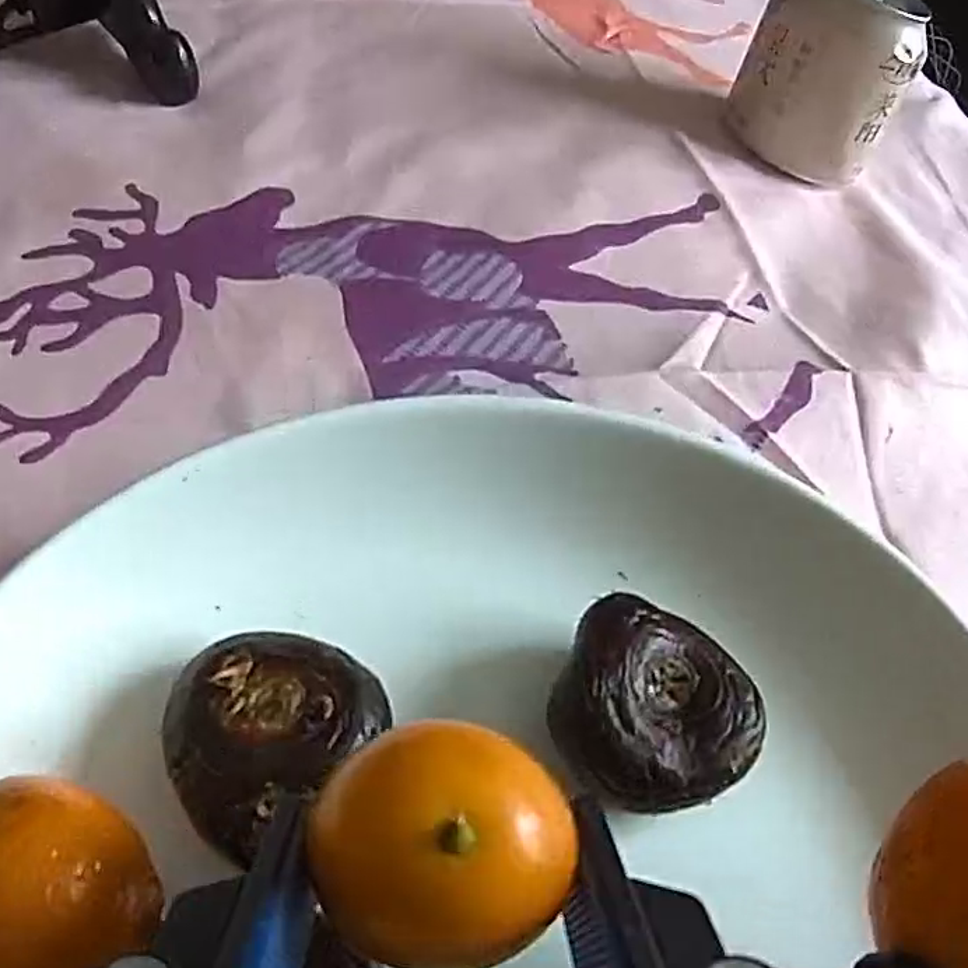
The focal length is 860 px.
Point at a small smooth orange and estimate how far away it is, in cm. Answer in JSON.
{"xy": [445, 844], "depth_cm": 9.2}
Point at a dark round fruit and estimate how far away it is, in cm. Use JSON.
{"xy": [655, 711], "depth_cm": 15.5}
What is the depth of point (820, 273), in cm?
26.0
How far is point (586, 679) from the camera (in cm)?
15.6
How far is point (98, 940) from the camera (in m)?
0.112
